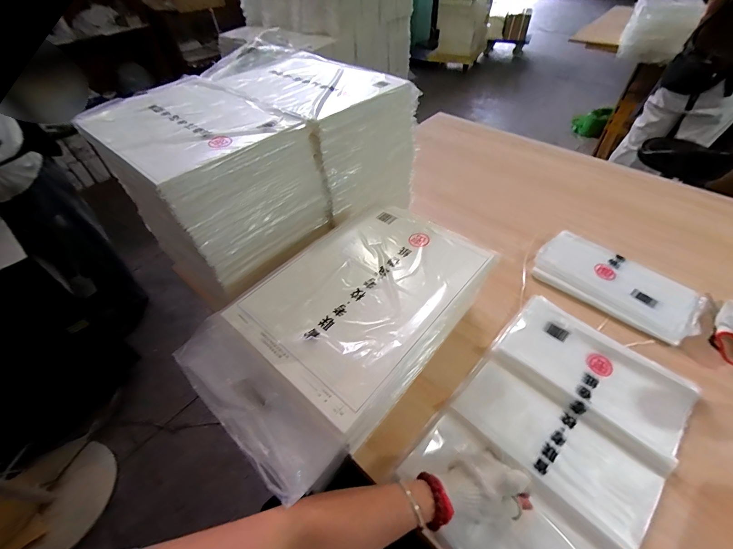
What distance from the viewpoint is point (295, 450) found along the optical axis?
1.224ft

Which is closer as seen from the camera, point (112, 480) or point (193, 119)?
point (193, 119)

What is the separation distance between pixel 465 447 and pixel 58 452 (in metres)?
1.579

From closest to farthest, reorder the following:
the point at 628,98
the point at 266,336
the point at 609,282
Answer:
the point at 266,336 → the point at 609,282 → the point at 628,98

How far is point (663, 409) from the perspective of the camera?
1.766ft

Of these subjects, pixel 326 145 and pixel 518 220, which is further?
pixel 518 220

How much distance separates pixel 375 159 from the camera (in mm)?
713

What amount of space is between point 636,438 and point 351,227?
0.590 m

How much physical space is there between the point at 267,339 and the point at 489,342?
1.436 ft

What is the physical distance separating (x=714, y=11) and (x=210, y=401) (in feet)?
7.697

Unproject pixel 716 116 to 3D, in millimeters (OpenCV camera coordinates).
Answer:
(1697, -767, 1551)

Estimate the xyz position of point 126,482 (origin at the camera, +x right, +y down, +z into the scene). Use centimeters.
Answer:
(-93.3, 81.1, 124.4)

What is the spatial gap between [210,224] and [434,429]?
49.7 cm

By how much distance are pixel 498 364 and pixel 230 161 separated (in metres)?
0.578

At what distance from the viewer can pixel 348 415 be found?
389 millimetres

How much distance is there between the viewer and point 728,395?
1.829ft

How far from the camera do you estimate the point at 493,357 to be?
0.609 m

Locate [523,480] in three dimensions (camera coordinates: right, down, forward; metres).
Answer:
(0.205, 0.268, 0.416)

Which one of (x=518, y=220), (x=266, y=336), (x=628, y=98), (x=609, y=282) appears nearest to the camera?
(x=266, y=336)

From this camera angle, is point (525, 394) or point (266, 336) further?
point (525, 394)

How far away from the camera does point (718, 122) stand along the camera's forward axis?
1.559 m

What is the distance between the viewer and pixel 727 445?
20.00 inches

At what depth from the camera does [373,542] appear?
1.186ft
